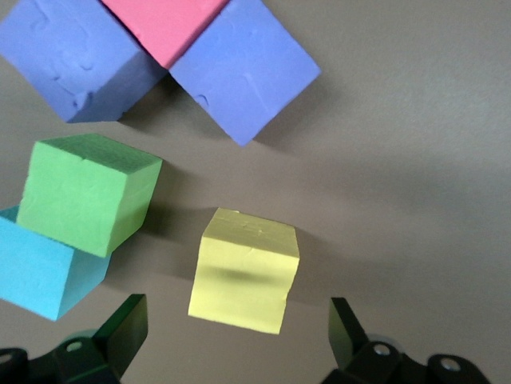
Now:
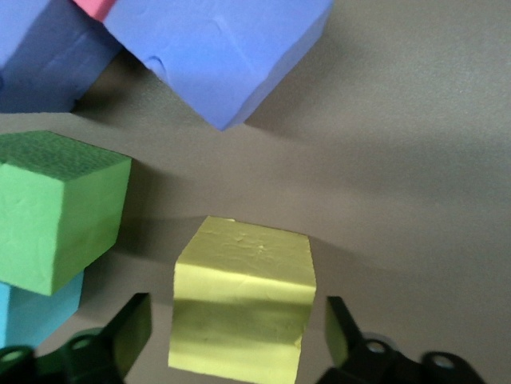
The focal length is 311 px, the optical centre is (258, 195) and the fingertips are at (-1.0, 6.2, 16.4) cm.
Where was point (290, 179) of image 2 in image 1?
[283, 183]
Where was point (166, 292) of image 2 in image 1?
[180, 266]
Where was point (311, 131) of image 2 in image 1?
[301, 148]
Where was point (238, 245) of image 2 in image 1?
[243, 228]
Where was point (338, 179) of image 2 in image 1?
[318, 185]
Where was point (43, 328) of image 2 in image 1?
[81, 289]
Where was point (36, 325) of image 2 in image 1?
[79, 285]
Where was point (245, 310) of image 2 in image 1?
[248, 273]
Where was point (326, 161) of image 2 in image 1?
[311, 171]
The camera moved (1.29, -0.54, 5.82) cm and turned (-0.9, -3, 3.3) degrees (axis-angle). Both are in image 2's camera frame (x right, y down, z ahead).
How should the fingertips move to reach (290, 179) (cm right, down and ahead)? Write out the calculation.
Same point in image 1: (283, 183)
Lens distortion: small
Without the rotation = (283, 183) rotated by (0.9, 3, -3.3) degrees = (299, 176)
Parallax in x = 299 - 290 = 9 px, too small to triangulate
Estimated depth ~ 18.0 cm
Right of the camera = (x - centre x) * depth / focal length = (290 - 258) * 18.0 / 311 = 1.9 cm
Down from the camera = (y - centre y) * depth / focal length = (179 - 195) * 18.0 / 311 = -0.9 cm
From the fingertips = (right, down, depth) - fingertips = (1.9, -0.9, 18.0) - (-1.0, 6.2, 16.4) = (2.9, -7.1, 1.6) cm
Would closing now pinch that exact spot? no
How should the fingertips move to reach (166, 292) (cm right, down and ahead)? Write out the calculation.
Same point in image 1: (180, 266)
Lens distortion: small
Without the rotation = (180, 266) rotated by (0.9, 3, -3.3) degrees = (201, 264)
Parallax in x = 201 - 166 = 35 px
Pixels from centre = 201 - 258 = -57 px
Depth = (focal length * move right - pixels from centre * move ahead) / parallax = (311 * 1.29 - (-57) * 5.82) / 35 = (401.19 - (-331.74)) / 35 = 732.93 / 35 = 20.9 cm
Right of the camera = (x - centre x) * depth / focal length = (166 - 258) * 20.9 / 311 = -6.2 cm
Down from the camera = (y - centre y) * depth / focal length = (292 - 195) * 20.9 / 311 = 6.5 cm
From the fingertips = (right, down, depth) - fingertips = (-6.2, 6.5, 20.9) - (-1.0, 6.2, 16.4) = (-5.2, 0.3, 4.5) cm
Would closing now pinch that exact spot? no
